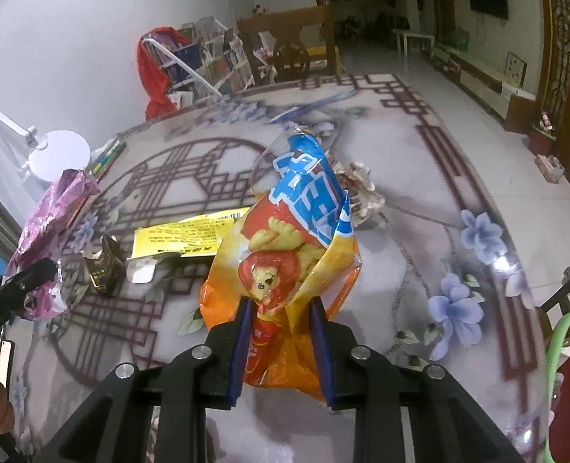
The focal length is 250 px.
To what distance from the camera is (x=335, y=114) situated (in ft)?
1.276

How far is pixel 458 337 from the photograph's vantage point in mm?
149

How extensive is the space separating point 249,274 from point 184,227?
0.465 feet

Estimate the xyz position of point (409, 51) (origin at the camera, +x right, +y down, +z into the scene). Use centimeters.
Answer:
(220.2, -319.9, 322.4)

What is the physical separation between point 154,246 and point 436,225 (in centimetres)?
26.9

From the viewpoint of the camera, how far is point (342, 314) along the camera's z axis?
0.186 metres

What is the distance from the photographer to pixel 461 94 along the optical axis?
6.475 feet

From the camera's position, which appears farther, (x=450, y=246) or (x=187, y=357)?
(x=450, y=246)

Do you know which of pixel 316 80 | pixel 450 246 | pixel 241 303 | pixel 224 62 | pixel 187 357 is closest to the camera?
pixel 187 357

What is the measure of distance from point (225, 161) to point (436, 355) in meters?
0.351

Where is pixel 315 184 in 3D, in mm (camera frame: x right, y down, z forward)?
(14, -21, 112)

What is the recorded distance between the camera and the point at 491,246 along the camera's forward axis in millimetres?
186

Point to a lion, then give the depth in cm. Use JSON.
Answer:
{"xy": [292, 249], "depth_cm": 10.8}

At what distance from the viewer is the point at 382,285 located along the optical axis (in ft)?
0.636

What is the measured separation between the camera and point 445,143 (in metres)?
0.293

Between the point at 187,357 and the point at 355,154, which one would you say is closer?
the point at 187,357

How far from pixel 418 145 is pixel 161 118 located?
0.648m

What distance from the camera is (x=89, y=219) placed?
372mm
